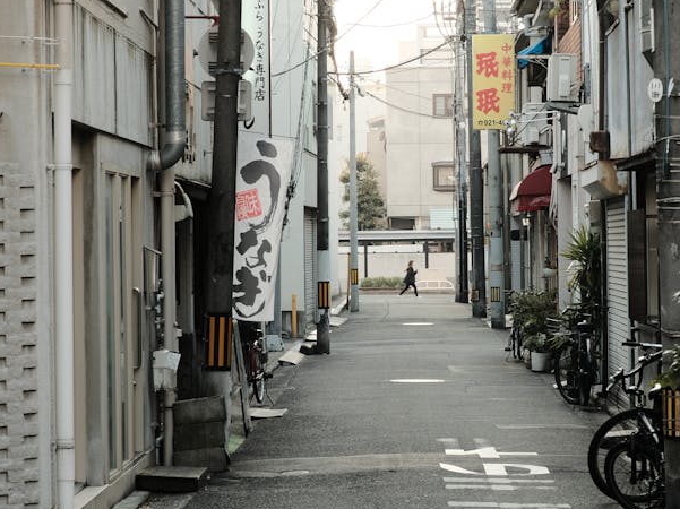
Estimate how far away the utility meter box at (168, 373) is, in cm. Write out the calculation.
Endpoints: (165, 348), (165, 391)
True size ≈ 42.4 cm
Size in pixels = 391 - 348 = 43 px
Focal length ≈ 1530 px
Distance = focal length * true size / size in pixels = 1530 * 42.4 / 43 = 1508.7 cm
